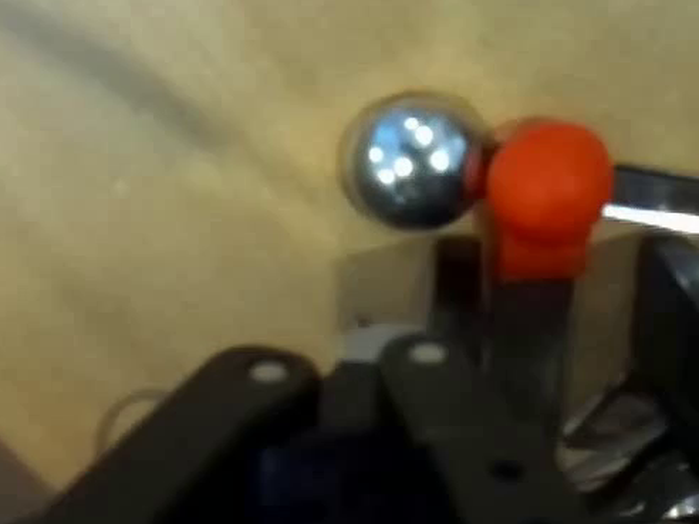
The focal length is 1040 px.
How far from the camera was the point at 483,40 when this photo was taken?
0.152 meters

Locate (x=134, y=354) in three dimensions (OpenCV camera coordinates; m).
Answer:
(-0.036, 0.015, 0.176)

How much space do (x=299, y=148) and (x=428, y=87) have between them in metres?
0.022

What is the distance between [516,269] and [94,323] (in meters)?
0.069

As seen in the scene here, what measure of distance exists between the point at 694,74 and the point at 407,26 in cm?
4.4

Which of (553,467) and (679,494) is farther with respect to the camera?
(679,494)

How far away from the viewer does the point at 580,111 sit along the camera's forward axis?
158 millimetres

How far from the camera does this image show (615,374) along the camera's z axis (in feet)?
0.581

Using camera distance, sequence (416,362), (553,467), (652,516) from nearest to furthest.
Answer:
(553,467)
(416,362)
(652,516)

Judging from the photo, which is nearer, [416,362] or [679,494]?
[416,362]

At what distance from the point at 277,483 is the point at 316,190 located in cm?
5.9

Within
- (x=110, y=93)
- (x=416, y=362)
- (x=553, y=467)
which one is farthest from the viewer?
(x=110, y=93)

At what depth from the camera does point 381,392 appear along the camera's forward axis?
0.125 m

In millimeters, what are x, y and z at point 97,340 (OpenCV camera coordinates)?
(-42, 13, 174)

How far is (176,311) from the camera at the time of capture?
0.565 ft

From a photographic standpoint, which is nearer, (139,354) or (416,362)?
(416,362)

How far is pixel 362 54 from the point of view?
153 mm

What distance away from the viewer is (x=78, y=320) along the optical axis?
0.566 ft

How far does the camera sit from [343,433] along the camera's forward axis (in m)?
0.119

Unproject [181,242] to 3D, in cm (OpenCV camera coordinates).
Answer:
(-2.7, -0.3, 16.6)

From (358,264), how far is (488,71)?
0.038m

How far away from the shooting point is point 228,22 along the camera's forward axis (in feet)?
0.491
